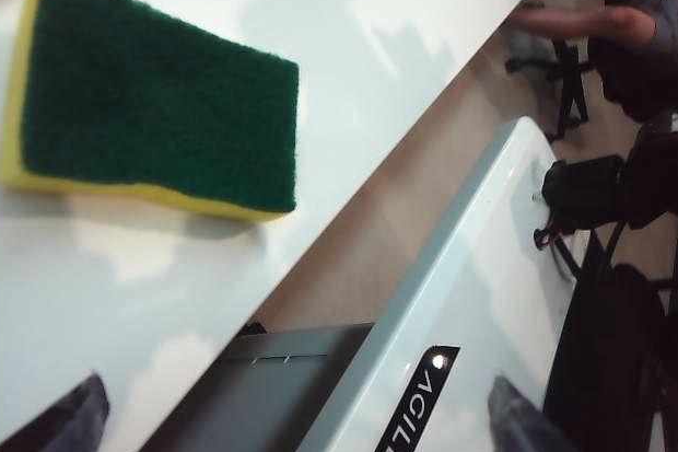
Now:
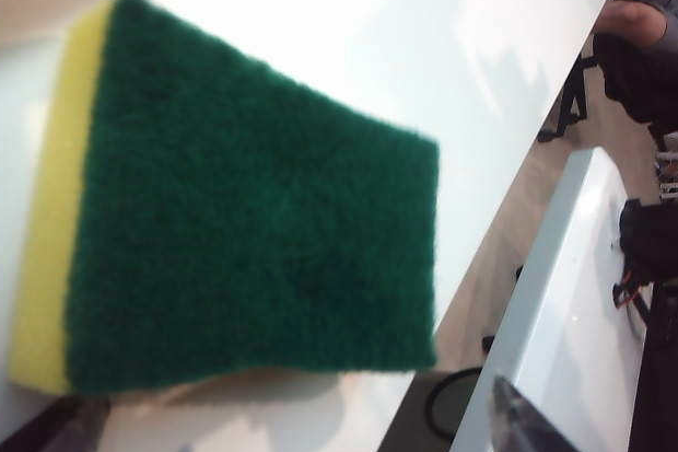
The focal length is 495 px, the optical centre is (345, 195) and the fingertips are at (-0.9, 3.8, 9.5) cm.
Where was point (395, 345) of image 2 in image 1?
[259, 192]
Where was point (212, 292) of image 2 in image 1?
[112, 135]
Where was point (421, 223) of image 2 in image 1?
[283, 117]
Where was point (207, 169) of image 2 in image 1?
[107, 64]
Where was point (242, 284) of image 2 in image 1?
[135, 135]
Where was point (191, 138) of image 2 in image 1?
[95, 45]
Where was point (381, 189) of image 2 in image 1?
[247, 92]
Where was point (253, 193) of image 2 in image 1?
[143, 84]
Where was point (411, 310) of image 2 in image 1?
[273, 171]
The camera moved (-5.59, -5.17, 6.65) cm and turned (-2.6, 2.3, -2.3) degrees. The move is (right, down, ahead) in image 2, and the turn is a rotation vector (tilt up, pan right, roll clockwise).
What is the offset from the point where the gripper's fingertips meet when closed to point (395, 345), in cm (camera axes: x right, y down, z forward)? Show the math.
Same point in image 1: (259, 192)
Lens distortion: small
With the camera's turn undone = (259, 192) rotated by (2.6, -2.3, 2.3) degrees = (239, 166)
Parallax in y = 166 − 345 = -179 px
Pixels from centre = 166 − 195 = -29 px
Depth = (focal length × move down − pixels from centre × move ahead) / parallax = (495 × (-5.17) − (-29) × 6.65) / (-179) = (-2559.15 − (-192.85)) / (-179) = -2366.3 / (-179) = 13.2 cm
Right of the camera = (x − centre x) × depth / focal length = (395 − 345) × 13.2 / 495 = 1.3 cm
Down from the camera = (y − centre y) × depth / focal length = (345 − 195) × 13.2 / 495 = 4.0 cm
From the fingertips = (right, down, depth) − fingertips = (1.3, 4.0, 13.2) − (-0.9, 3.8, 9.5) = (2.2, 0.2, 3.7) cm
Would the fingertips close on that exact spot? no
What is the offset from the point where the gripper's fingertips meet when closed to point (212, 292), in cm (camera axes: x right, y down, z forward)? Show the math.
Same point in image 1: (112, 135)
Lens distortion: small
With the camera's turn undone = (112, 135) rotated by (2.6, -2.3, 2.3) degrees = (89, 101)
Parallax in y = 101 − 292 = -191 px
Pixels from centre = 101 − 195 = -94 px
Depth = (focal length × move down − pixels from centre × move ahead) / parallax = (495 × (-5.17) − (-94) × 6.65) / (-191) = (-2559.15 − (-625.1)) / (-191) = -1934.05 / (-191) = 10.1 cm
Right of the camera = (x − centre x) × depth / focal length = (212 − 345) × 10.1 / 495 = -2.7 cm
Down from the camera = (y − centre y) × depth / focal length = (292 − 195) × 10.1 / 495 = 2.0 cm
From the fingertips = (right, down, depth) − fingertips = (-2.7, 2.0, 10.1) − (-0.9, 3.8, 9.5) = (-1.8, -1.8, 0.6) cm
Would the fingertips close on that exact spot? maybe
